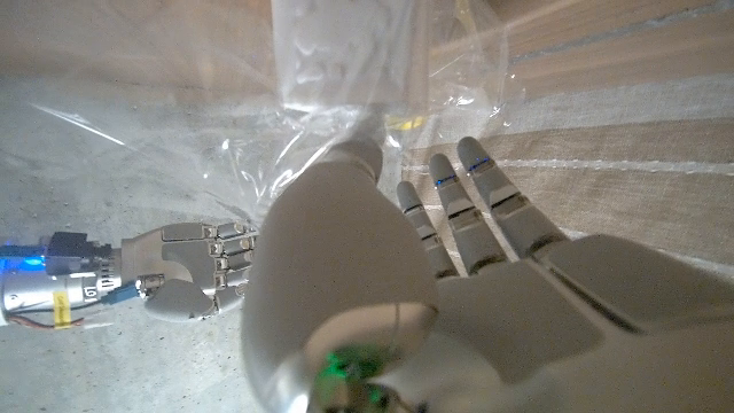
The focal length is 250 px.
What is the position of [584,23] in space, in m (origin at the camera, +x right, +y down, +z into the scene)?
(0.139, -0.115, 0.163)

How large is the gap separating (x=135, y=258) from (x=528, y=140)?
60.4cm

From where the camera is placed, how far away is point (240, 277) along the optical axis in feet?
1.035

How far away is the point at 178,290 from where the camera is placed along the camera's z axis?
27.2 centimetres

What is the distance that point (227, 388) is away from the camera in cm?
75.0

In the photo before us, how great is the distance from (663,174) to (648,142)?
42 mm

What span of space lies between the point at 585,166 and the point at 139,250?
0.610 m

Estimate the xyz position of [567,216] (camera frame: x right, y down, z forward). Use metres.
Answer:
(0.332, -0.004, 0.424)

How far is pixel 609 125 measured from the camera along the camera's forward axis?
1.208 feet

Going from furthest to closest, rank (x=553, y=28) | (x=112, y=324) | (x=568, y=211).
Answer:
(x=112, y=324), (x=568, y=211), (x=553, y=28)

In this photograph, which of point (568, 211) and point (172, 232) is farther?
point (568, 211)

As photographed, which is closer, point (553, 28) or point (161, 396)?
point (553, 28)

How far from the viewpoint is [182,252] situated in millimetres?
298

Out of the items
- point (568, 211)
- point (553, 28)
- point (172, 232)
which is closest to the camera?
point (553, 28)

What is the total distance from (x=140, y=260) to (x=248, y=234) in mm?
111

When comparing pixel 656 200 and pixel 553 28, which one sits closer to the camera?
pixel 553 28

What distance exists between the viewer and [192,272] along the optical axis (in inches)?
11.58

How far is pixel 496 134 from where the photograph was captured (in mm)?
526

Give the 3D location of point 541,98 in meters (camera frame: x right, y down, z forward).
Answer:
(0.303, -0.194, 0.444)

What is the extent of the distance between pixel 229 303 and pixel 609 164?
0.544 m

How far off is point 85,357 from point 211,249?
0.559 m

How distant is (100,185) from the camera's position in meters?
0.514

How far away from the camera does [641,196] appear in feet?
1.129
